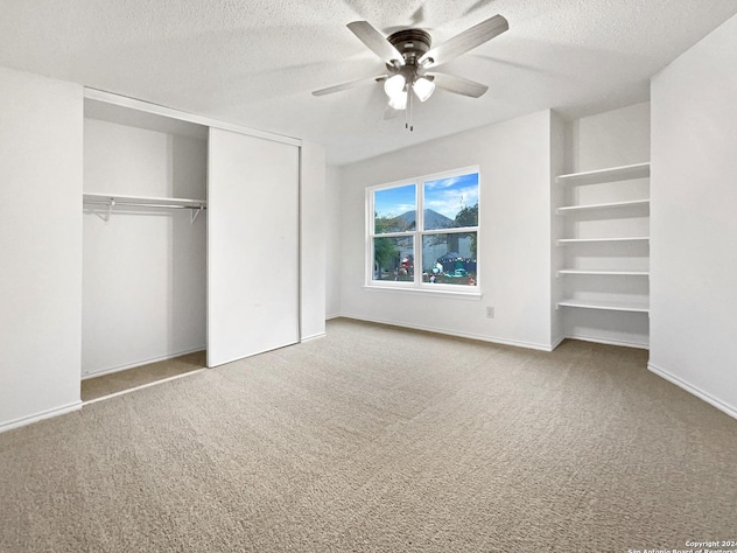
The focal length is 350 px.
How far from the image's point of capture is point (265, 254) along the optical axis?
395 cm

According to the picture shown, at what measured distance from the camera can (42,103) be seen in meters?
2.48

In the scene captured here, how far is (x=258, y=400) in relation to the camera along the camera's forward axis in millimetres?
2683

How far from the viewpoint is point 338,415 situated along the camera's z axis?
2425 mm

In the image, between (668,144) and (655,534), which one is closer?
(655,534)

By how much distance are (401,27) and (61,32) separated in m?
2.04

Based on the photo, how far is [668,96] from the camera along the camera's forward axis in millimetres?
2811

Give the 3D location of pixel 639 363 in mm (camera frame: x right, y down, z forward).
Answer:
(2550, 817, 3312)

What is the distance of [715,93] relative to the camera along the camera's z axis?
2389mm

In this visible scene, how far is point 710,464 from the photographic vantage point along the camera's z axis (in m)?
1.79

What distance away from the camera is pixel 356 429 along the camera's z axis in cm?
223

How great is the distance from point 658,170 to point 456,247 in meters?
2.16

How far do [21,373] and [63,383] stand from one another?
9.8 inches

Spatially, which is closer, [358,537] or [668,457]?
[358,537]

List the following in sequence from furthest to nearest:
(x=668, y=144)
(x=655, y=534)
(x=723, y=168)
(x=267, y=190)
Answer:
(x=267, y=190) > (x=668, y=144) > (x=723, y=168) > (x=655, y=534)

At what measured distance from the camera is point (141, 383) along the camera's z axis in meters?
3.08

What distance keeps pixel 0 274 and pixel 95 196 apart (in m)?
1.05

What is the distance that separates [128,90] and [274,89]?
1163 mm

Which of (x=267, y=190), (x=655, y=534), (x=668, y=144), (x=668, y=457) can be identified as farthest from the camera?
(x=267, y=190)

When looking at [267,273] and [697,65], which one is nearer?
[697,65]

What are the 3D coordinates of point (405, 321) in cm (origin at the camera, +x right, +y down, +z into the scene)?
(53, 65, 512)

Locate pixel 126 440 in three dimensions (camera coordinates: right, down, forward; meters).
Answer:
(-1.47, 0.99, 2.12)

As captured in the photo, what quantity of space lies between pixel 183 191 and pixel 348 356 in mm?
2553
